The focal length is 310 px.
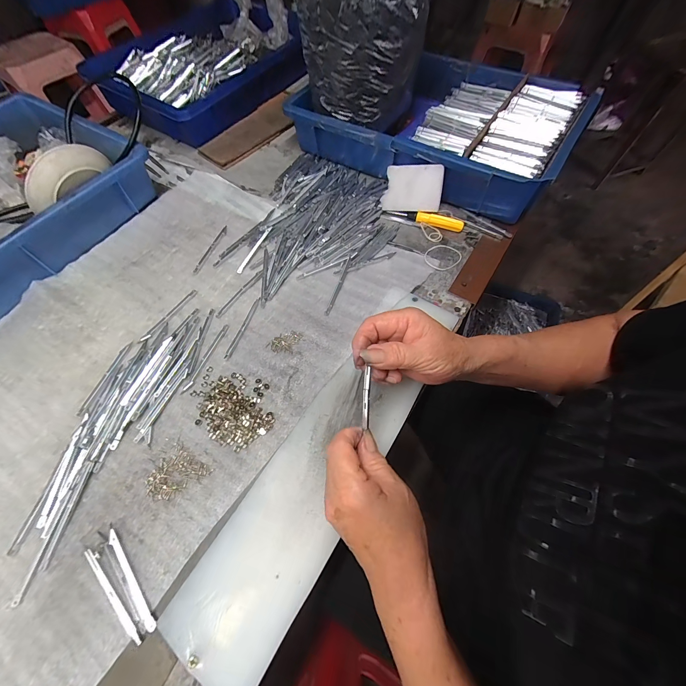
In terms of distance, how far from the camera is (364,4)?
1.227 ft

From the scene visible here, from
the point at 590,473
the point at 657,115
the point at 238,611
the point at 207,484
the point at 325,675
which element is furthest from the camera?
the point at 657,115

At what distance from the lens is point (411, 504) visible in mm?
220

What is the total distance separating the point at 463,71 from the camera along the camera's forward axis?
0.53 meters

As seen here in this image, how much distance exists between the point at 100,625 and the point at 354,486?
248 millimetres

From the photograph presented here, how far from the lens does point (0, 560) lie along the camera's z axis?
10.77 inches

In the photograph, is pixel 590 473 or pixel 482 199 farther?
pixel 482 199

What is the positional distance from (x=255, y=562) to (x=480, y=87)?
2.435 ft

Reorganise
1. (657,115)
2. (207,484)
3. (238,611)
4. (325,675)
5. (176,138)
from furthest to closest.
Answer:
(657,115) → (176,138) → (325,675) → (207,484) → (238,611)

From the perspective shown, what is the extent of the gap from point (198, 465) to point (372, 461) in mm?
184

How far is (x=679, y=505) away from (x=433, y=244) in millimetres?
361

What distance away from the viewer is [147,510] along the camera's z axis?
0.29 metres

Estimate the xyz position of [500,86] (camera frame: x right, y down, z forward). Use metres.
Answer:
(0.260, -0.422, 0.505)

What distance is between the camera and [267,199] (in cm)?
50.0

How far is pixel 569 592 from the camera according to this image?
0.614ft

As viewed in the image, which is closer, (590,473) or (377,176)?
(590,473)

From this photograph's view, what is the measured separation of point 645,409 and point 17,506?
20.86 inches

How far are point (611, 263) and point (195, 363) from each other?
1.41 m

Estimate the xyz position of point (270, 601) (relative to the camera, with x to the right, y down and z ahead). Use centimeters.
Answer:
(-5.9, 21.1, 25.1)

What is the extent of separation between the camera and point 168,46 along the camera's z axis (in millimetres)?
604

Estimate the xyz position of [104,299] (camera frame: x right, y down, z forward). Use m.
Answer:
(-0.316, -0.057, 0.407)

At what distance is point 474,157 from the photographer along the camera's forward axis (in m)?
0.42

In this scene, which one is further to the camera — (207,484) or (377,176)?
(377,176)
